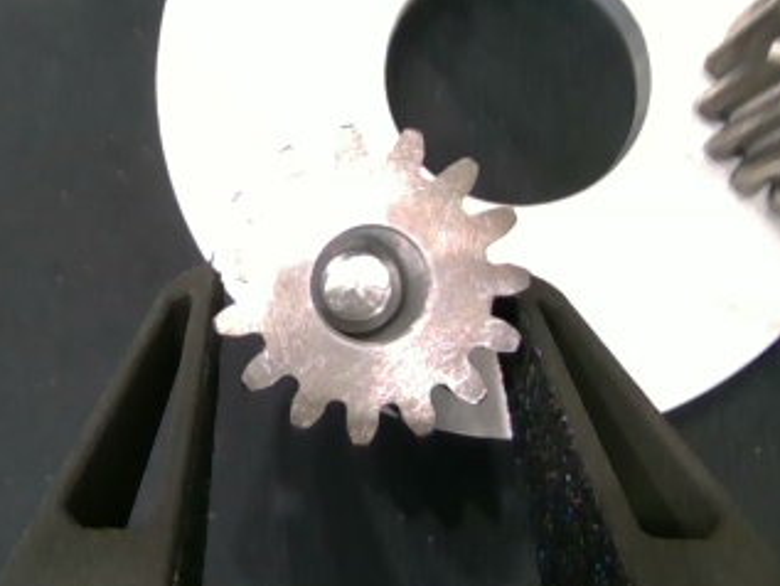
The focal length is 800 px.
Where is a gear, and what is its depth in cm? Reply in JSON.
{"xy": [365, 281], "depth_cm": 11.0}
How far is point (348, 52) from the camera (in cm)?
16.2
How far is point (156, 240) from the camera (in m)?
0.165
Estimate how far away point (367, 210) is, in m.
0.106
